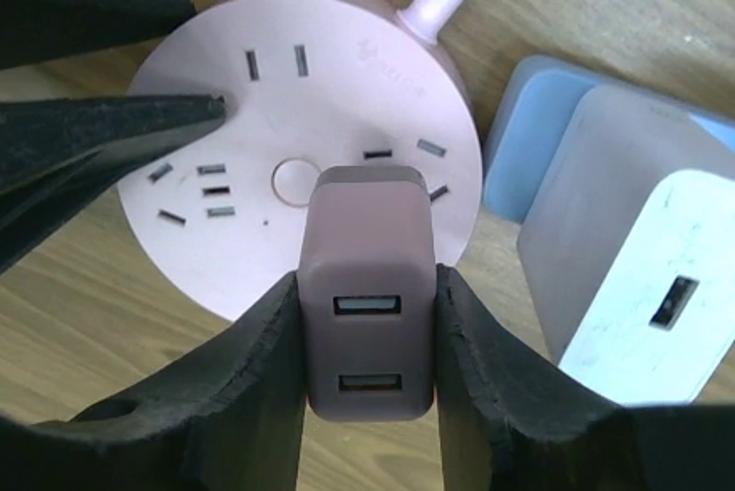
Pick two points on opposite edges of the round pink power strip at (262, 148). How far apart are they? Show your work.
Actual size ≈ 9.9 cm
Endpoints: (119, 185), (465, 98)
Size in the image = √((465 − 119)² + (185 − 98)²) = 357 px
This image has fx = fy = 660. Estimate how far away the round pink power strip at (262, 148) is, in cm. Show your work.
Distance = focal length × actual size ÷ size in the image = 660 × 9.9 ÷ 357 = 18.3 cm
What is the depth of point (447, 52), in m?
0.196
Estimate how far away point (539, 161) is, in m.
0.184
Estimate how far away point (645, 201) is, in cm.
12.5
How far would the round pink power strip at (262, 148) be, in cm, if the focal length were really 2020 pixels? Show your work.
Distance = focal length × actual size ÷ size in the image = 2020 × 9.9 ÷ 357 = 56.0 cm
